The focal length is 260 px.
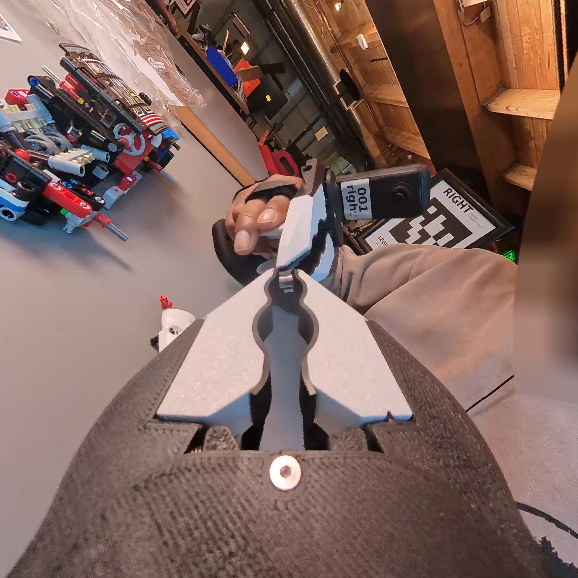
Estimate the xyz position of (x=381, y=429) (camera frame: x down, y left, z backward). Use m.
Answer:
(0.034, -0.022, -0.061)

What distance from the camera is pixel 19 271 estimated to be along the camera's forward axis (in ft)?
0.447

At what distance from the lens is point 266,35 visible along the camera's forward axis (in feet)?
16.685

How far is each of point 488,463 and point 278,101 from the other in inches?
244.21

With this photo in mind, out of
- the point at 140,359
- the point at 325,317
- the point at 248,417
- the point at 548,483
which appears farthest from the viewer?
the point at 548,483

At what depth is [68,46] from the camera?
18.8cm

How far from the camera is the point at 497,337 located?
11.32 inches

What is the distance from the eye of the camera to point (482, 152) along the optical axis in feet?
13.268

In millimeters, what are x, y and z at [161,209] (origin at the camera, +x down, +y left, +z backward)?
(-86, 142, -286)

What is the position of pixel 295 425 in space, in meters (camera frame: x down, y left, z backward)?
(0.129, -0.005, -0.240)

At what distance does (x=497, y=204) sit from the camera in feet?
14.855

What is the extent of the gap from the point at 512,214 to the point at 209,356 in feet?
20.039

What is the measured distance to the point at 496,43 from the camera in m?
3.294

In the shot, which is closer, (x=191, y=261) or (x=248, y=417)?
(x=248, y=417)

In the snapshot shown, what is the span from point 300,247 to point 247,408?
109 mm

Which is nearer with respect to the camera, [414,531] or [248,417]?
[414,531]

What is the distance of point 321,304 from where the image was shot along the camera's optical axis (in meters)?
0.104

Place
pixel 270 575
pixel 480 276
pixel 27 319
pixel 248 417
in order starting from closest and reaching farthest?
1. pixel 270 575
2. pixel 248 417
3. pixel 27 319
4. pixel 480 276

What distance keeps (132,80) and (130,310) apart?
1.244 ft

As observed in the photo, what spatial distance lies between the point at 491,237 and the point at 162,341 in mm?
792

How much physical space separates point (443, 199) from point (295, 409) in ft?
2.432

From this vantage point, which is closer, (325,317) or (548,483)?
(325,317)

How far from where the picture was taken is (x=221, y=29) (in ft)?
14.640
